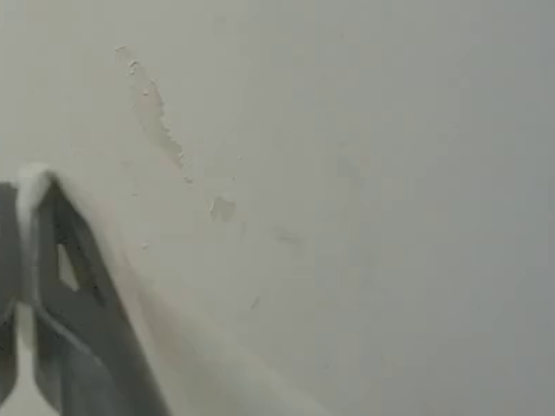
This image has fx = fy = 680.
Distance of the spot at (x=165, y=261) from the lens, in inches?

16.5in

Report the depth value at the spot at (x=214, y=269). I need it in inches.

17.1in

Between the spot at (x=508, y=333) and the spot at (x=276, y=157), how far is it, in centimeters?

18.5cm

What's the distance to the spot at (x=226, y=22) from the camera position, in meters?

0.458m

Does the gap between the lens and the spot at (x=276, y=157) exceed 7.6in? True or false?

true

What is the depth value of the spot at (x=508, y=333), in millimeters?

515mm

